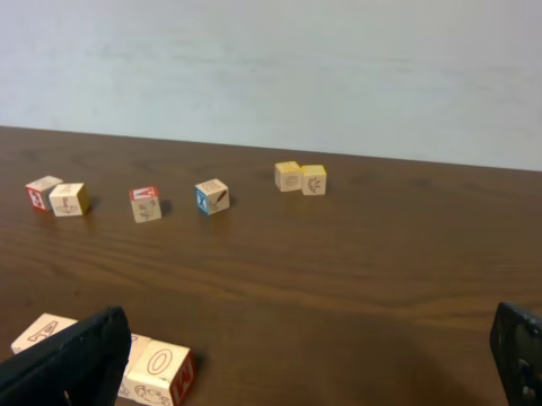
Operator: Left or right of the gripper: the end whitish-topped wooden letter cube at column 69, row 197?
Robot: Left.
Operator: Is the end whitish-topped wooden letter cube at column 69, row 197 still farther away than 20 cm along the line the tool tip is pointing? (Y/N)
Robot: Y.
